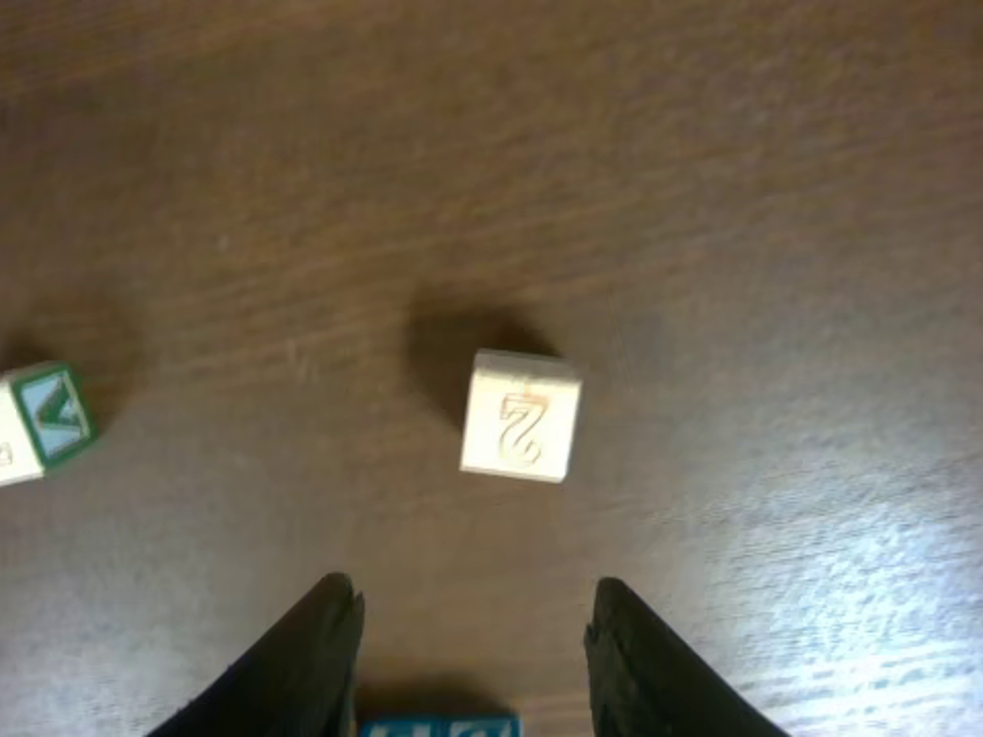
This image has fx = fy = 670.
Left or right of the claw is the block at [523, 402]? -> right
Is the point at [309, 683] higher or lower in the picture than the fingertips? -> lower
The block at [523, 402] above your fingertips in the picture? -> yes
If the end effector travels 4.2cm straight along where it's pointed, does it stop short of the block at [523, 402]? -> yes
